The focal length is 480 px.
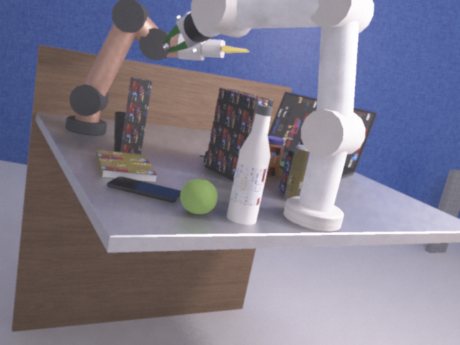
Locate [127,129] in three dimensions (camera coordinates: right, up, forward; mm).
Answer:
(-261, 111, 1233)

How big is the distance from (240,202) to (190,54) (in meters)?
0.65

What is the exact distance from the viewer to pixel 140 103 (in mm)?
1226

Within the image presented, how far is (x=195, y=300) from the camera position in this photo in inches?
85.14

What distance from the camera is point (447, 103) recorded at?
150.33 inches

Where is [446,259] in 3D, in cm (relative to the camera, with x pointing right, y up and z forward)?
(160.4, -64.1, 357.9)

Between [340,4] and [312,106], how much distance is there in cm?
84.0

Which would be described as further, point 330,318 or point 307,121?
point 330,318

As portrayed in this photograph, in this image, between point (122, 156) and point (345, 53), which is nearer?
point (345, 53)

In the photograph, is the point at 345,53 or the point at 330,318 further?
the point at 330,318

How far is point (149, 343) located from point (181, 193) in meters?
1.18

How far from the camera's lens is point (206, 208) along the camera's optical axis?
92.8 centimetres

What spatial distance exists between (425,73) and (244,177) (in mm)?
3287

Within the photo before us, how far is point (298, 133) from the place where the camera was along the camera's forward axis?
174.7 centimetres

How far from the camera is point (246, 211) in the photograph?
94.0 cm

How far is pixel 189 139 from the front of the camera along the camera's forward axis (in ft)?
5.47

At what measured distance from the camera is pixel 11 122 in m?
3.73
